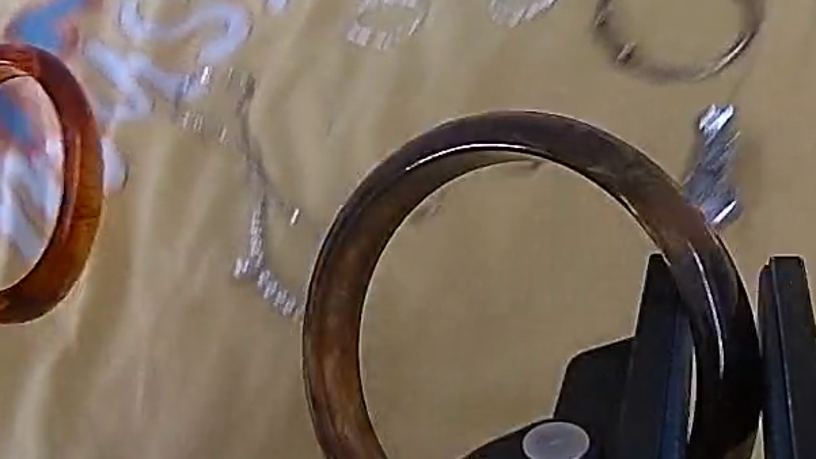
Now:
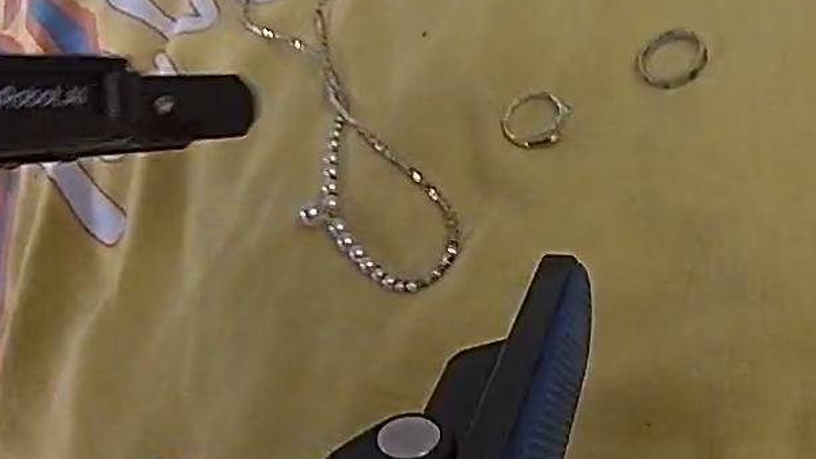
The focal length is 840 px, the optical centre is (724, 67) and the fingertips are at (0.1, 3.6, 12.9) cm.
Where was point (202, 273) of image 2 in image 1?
[151, 319]
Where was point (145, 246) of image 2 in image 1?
[99, 297]
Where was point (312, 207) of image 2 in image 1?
[244, 264]
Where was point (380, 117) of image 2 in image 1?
[294, 193]
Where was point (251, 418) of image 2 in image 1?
[196, 435]
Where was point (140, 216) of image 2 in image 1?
[95, 272]
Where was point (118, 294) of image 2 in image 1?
[77, 338]
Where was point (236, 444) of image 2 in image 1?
[183, 458]
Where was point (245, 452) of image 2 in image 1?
out of view
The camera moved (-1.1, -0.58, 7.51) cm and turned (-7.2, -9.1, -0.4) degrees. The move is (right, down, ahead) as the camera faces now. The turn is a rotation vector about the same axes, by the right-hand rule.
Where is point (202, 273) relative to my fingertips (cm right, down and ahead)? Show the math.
Same point in image 1: (151, 319)
Lens distortion: too large to triangulate
Depth by eye: about 22.6 cm
Right of the camera: about -16.8 cm
Down from the camera: about 6.6 cm
From the fingertips = (right, down, depth) - fingertips = (-16.8, 6.6, 22.6) - (0.1, 3.6, 12.9) = (-16.9, 3.0, 9.7) cm
Would the fingertips close on that exact spot? no
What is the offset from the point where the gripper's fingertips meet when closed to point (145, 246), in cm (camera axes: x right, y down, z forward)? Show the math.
Same point in image 1: (99, 297)
Lens distortion: too large to triangulate
Depth by eye: about 23.6 cm
Right of the camera: about -20.1 cm
Down from the camera: about 6.2 cm
From the fingertips = (right, down, depth) - fingertips = (-20.1, 6.2, 23.6) - (0.1, 3.6, 12.9) = (-20.2, 2.6, 10.7) cm
Would the fingertips close on that exact spot? no
